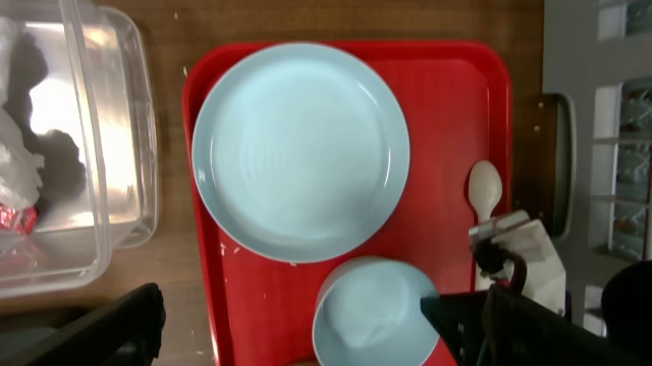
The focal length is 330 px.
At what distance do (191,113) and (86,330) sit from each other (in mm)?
224

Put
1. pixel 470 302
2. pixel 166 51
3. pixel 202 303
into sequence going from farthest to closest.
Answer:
pixel 202 303 → pixel 166 51 → pixel 470 302

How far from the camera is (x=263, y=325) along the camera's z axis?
1.027 ft

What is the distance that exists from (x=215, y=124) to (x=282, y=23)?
0.346 feet

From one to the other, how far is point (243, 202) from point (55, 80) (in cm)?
17.2

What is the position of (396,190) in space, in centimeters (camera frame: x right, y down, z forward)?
(6.4, 0.6, 30.2)

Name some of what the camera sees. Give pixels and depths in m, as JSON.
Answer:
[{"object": "spoon", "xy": [486, 188], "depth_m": 0.333}]

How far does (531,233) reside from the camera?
22.0 cm

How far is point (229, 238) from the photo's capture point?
0.296 metres

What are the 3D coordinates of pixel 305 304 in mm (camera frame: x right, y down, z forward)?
(-20, 116, 318)

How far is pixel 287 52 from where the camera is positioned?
0.269 meters

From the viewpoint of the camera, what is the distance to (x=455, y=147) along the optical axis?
32.9 cm

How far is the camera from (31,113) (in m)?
0.253

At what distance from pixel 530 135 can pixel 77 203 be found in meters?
0.431

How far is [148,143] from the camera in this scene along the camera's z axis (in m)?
0.272

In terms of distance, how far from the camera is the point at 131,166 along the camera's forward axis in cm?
26.9

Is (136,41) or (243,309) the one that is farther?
(243,309)

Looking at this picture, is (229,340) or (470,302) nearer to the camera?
(470,302)
